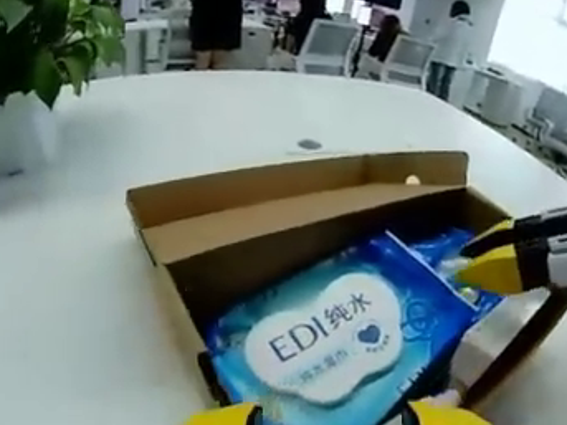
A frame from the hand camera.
The estimated depth of pixel (161, 321) from the camera is 25.4 cm.
The distance from the camera to pixel (438, 119) is 85.2 cm.
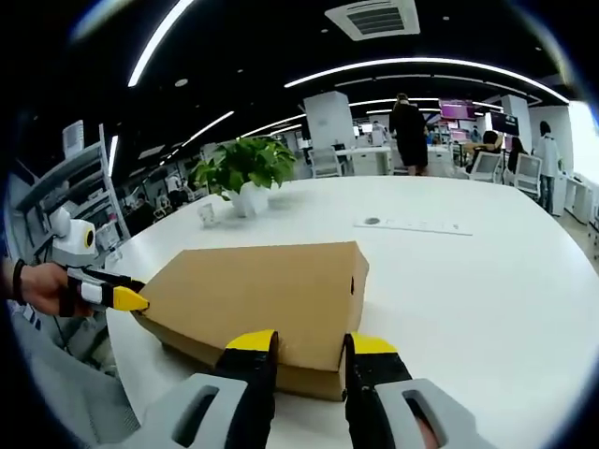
The estimated depth of pixel (230, 303) from the camera is 15.1 cm.
The distance from the camera to pixel (346, 224) is 48.8 cm.
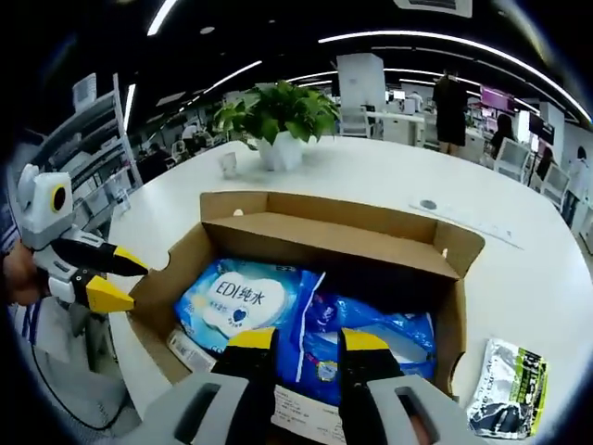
The estimated depth of pixel (263, 338) from the camera is 8.8 cm.
The distance from the camera to pixel (167, 311) is 18.4 cm.
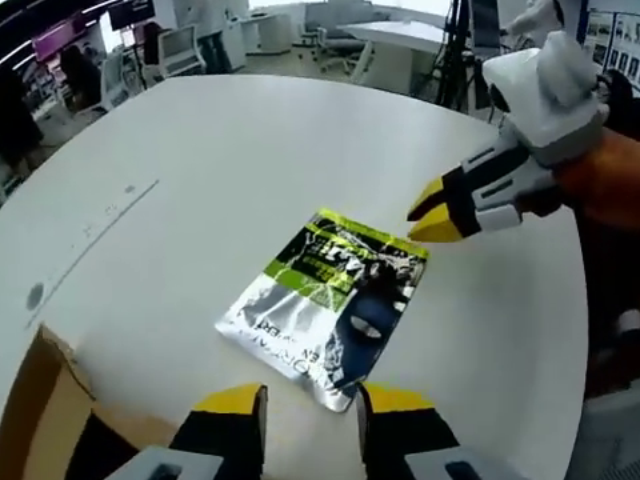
The estimated depth of pixel (531, 388) from the camera is 16.0 cm.
The distance from the camera to pixel (286, 363) is 19.0 cm.
